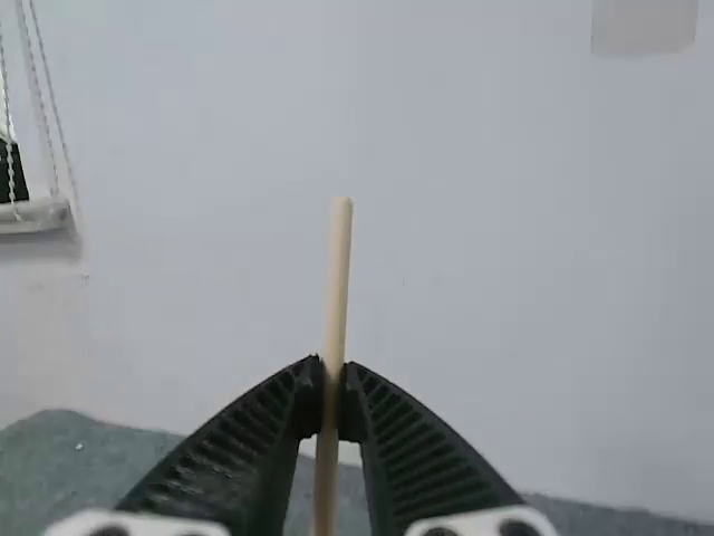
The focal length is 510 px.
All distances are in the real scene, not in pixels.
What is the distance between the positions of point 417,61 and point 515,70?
6.9 centimetres

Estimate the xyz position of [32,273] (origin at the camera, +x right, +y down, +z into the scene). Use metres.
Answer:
(-0.368, 0.012, 0.587)

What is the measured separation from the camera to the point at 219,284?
0.495 meters

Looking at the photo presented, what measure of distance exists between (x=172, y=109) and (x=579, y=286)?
371mm

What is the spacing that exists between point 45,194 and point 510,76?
1.564 feet

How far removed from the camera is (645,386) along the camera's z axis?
367 mm

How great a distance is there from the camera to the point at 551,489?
1.383 feet

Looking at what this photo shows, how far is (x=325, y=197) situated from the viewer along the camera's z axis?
42.6 centimetres

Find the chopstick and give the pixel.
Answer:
(337,280)

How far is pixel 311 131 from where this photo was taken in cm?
41.3

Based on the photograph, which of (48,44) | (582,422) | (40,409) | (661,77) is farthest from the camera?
(40,409)

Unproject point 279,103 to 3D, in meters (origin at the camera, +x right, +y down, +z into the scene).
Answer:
(-0.060, -0.131, 0.416)

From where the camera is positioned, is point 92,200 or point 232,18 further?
point 92,200

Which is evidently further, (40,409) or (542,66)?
(40,409)

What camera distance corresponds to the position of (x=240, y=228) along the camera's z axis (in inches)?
18.37

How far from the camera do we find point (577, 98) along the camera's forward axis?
0.338 meters

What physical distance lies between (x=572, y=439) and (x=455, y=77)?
0.958 feet

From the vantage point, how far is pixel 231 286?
491 millimetres
